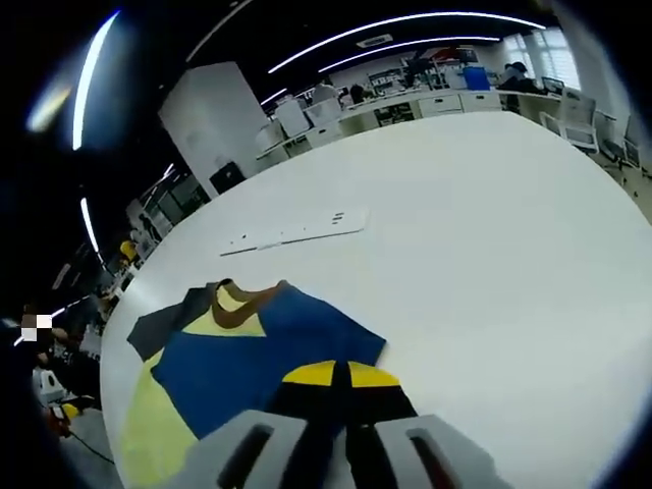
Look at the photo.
Tell me the distance from the camera to the surface at (218, 205). Tell me briefly.
Answer:
Depth: 0.841 m.
Tell me the distance from the camera to the surface at (338, 132). Tell me briefly.
Answer:
Depth: 1.784 m.
Tell me the distance from the camera to the surface at (182, 296). Tell me briefly.
Answer:
Depth: 0.331 m.
Tell me the distance from the camera to the surface at (157, 230). Tell me briefly.
Answer:
Depth: 3.859 m.
